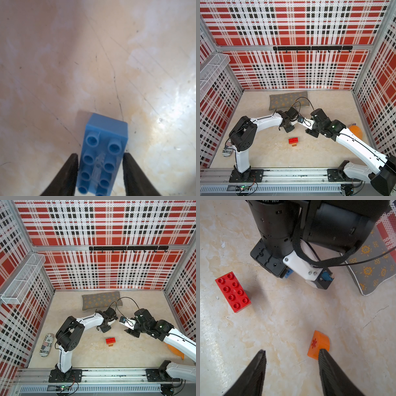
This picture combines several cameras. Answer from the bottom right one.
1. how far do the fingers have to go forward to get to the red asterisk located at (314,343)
Looks like 13.9 centimetres.
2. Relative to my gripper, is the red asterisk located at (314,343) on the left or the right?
It's right for the red asterisk located at (314,343).
